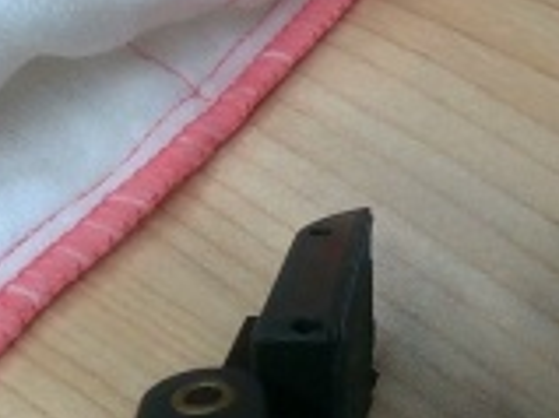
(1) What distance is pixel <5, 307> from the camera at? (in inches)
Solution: It's 4.8 inches away.
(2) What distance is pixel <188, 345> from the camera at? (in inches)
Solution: It's 4.5 inches away.
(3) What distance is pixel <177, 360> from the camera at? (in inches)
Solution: It's 4.5 inches away.
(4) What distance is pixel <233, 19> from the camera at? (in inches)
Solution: It's 5.8 inches away.
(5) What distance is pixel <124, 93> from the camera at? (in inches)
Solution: It's 5.6 inches away.
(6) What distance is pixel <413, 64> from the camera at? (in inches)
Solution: It's 5.4 inches away.
